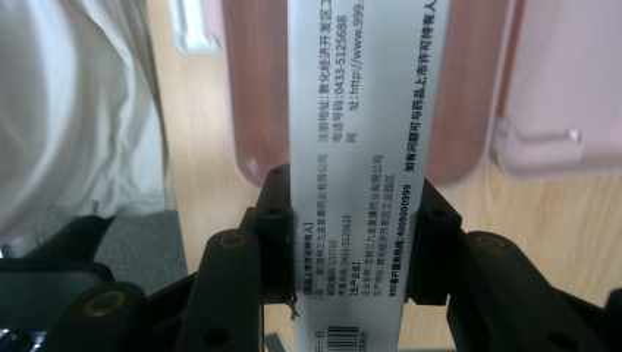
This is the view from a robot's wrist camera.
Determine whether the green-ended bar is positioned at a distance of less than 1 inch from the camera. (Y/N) I can't find the green-ended bar in this picture.
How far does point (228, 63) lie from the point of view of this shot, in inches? 6.9 inches
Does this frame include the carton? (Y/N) Y
